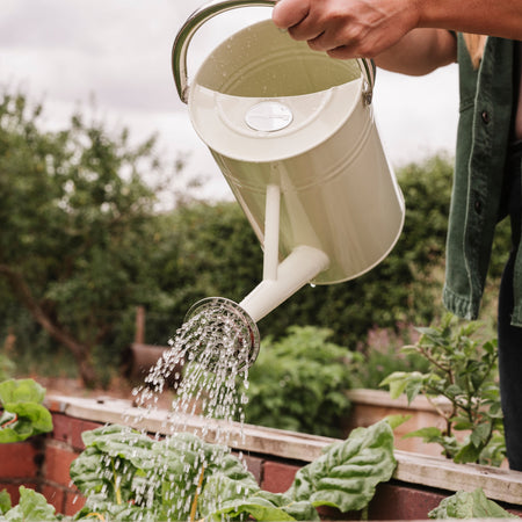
Could you check if the watering can lid is closer to the camera than 60 in? Return a boolean. -> true
Could you check if the watering can spout near x=259, y=301 is closer to the camera than 97 in? Return a boolean. -> true
Could you check if pixel x=485, y=152 is closer to the camera than 79 in? Return a boolean. -> true
Could you check if pixel x=323, y=185 is closer to the camera than 30 in? Return a boolean. -> false
